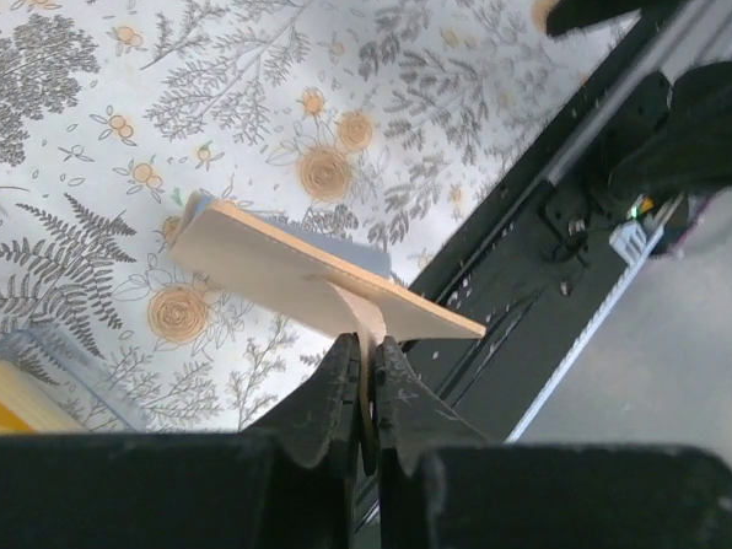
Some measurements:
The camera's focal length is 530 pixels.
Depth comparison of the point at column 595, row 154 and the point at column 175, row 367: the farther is the point at column 595, row 154.
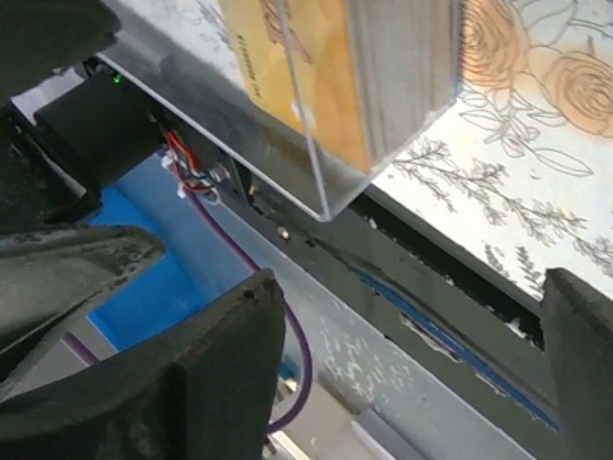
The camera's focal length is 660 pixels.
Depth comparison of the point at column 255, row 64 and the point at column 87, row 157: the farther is the point at column 87, row 157.
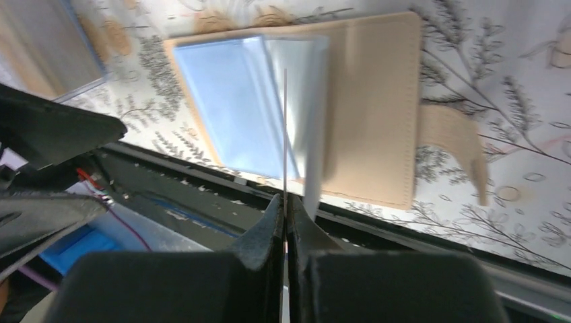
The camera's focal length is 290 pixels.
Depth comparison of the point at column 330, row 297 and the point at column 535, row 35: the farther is the point at column 535, row 35.
